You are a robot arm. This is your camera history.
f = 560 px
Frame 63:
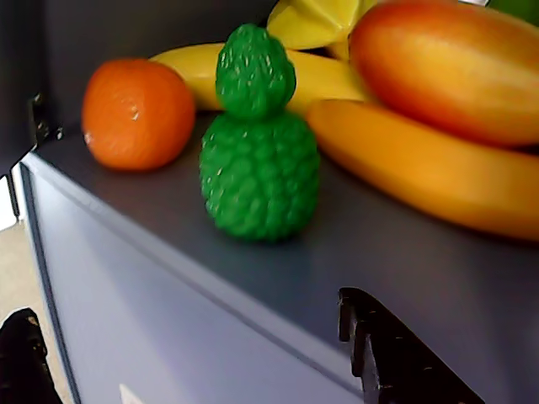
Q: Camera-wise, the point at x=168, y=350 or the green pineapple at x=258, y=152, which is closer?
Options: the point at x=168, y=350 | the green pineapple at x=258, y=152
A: the green pineapple at x=258, y=152
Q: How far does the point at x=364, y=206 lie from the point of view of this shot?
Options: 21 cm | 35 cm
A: 21 cm
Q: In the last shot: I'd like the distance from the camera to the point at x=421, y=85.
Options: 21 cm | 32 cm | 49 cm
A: 21 cm
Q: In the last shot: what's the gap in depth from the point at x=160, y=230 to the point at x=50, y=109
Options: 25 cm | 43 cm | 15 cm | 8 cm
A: 8 cm
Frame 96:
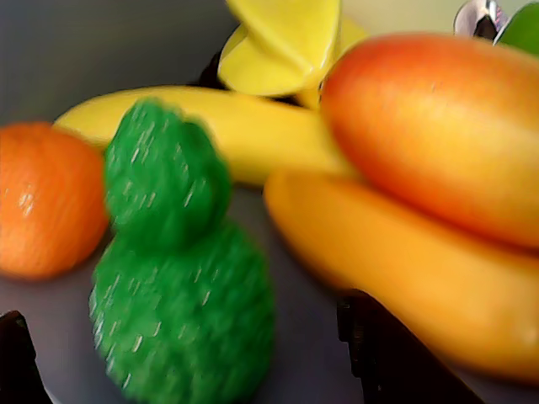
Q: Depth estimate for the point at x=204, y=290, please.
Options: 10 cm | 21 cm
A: 10 cm
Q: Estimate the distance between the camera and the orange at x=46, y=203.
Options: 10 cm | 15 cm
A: 15 cm
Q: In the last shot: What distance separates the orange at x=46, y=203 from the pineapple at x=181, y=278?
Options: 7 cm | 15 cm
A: 7 cm
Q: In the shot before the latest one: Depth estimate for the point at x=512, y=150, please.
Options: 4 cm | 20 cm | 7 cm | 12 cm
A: 20 cm
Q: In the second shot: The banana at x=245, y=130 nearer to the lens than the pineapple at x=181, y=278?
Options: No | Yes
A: No
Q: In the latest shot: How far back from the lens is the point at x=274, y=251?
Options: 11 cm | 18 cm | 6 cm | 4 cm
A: 18 cm
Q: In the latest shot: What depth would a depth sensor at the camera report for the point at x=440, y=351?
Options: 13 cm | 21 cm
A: 13 cm
